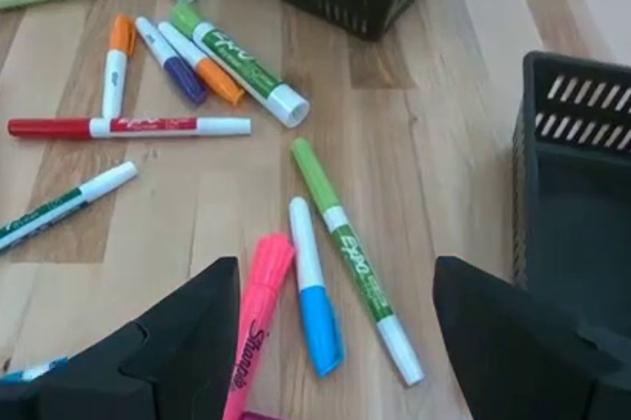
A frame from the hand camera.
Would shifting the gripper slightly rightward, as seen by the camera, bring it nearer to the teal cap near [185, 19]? No.
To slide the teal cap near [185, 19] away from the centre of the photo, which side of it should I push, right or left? Right.
